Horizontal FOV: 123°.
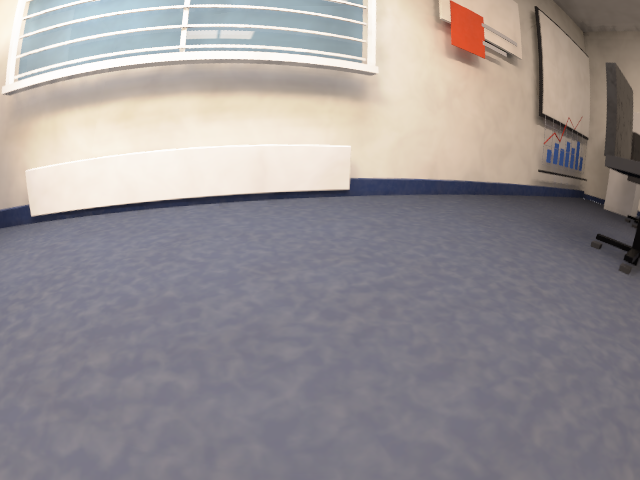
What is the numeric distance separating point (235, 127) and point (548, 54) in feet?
12.323

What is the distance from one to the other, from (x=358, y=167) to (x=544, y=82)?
108.38 inches

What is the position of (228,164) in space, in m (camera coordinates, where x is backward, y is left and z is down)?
(-1.687, 0.547, -0.451)

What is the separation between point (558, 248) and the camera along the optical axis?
1148mm

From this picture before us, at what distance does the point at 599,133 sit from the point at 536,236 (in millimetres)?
4227

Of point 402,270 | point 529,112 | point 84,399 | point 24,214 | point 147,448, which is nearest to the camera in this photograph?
point 147,448

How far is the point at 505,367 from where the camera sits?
0.470 m

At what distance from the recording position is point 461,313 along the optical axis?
0.667m

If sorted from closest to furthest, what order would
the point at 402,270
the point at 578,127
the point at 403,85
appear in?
the point at 402,270
the point at 403,85
the point at 578,127

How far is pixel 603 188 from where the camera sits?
3.251 meters

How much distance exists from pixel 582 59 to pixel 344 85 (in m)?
4.336

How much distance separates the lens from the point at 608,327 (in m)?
0.528

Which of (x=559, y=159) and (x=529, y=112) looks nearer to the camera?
(x=529, y=112)

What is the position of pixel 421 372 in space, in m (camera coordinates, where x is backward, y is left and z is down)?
(-0.483, -0.184, 0.240)

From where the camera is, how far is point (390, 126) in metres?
2.134

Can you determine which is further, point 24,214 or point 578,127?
point 578,127

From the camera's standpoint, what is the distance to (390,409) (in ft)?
1.330

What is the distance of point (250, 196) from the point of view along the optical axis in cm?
181.9

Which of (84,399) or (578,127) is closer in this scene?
(84,399)

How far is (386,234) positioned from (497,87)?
2.455 metres

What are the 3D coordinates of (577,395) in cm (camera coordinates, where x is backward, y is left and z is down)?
(-35.7, -48.5, 29.3)

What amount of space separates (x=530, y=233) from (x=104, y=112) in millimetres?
2628

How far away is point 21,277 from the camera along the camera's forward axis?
0.676 meters
